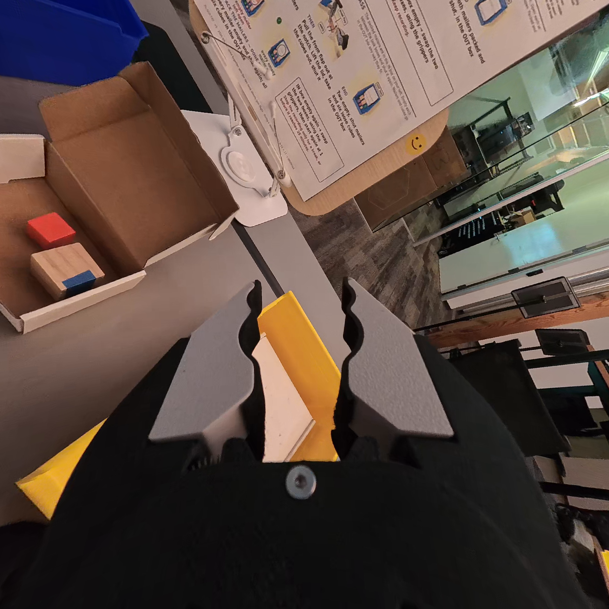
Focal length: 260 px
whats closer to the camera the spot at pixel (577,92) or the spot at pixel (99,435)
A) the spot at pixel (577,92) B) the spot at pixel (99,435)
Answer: B)
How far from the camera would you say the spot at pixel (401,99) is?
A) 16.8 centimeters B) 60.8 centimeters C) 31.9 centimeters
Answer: C)
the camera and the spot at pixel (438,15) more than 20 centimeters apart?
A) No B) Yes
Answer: B)
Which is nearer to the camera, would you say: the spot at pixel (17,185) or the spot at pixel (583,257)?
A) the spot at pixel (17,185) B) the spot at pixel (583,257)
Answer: A)
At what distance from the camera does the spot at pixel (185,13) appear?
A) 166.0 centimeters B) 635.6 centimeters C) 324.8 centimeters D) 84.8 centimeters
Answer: A)
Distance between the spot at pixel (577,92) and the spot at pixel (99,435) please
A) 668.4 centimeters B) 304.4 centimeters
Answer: A)
